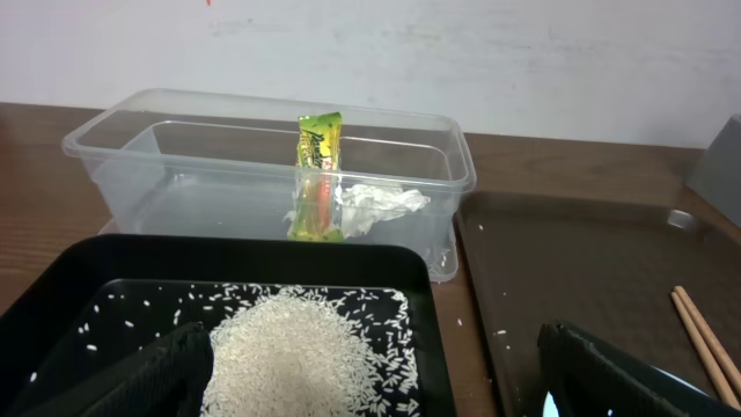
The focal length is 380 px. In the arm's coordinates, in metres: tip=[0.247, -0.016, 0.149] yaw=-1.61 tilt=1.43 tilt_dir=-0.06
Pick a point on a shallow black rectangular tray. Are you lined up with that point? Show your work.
Shallow black rectangular tray: pixel (119, 264)
Going straight down, the gripper lands: below the image
Error right in the image ≈ -0.189 m
Error up in the image ≈ 0.163 m
Image right, in the arm's axes = (cos(yaw), sin(yaw)) = (cos(-1.61), sin(-1.61)) = (-0.039, -0.999)
Image up, in the arm's axes = (-sin(yaw), cos(yaw)) = (0.999, -0.039)
Move = error right × image right + error up × image up = -0.189 × (-0.039, -0.999) + 0.163 × (0.999, -0.039) = (0.170, 0.182) m
New position = tip + move = (0.247, -0.016) + (0.170, 0.182) = (0.417, 0.166) m
Length of the move = √(0.170² + 0.182²) = 0.249 m
Lined up (within 0.02 m)? 0.249 ≥ 0.02, so no
